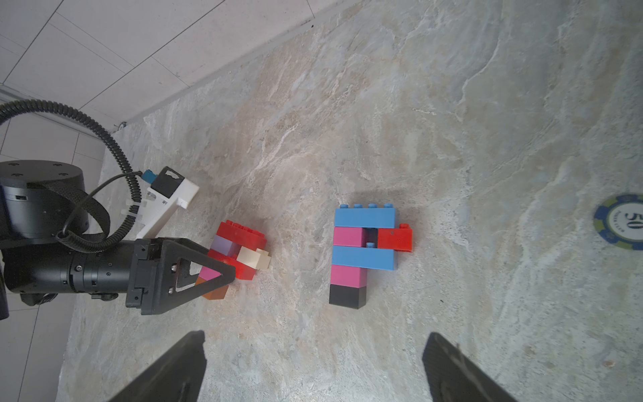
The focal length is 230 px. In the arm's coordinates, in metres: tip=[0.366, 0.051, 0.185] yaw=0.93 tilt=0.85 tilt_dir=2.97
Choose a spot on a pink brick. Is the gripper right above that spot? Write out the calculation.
Pink brick: at (345, 275)
Where the gripper would land: (386, 304)
Offset right in the picture: about -0.034 m
Offset up in the picture: about 0.027 m
Picture right, in the arm's axes = (cos(yaw), sin(yaw)) = (cos(0.93), sin(0.93)) = (0.598, 0.802)
Picture up, in the arm's axes = (-sin(yaw), cos(yaw)) = (-0.802, 0.598)
Move = offset right * picture right + offset up * picture up = -0.034 * (0.598, 0.802) + 0.027 * (-0.802, 0.598) = (-0.042, -0.011) m
New position = tip + move = (0.366, 0.051) + (-0.042, -0.011) = (0.324, 0.040) m
Distance to move = sqrt((-0.042)^2 + (-0.011)^2) = 0.043 m
Lined up (within 0.02 m)? 0.043 >= 0.02, so no
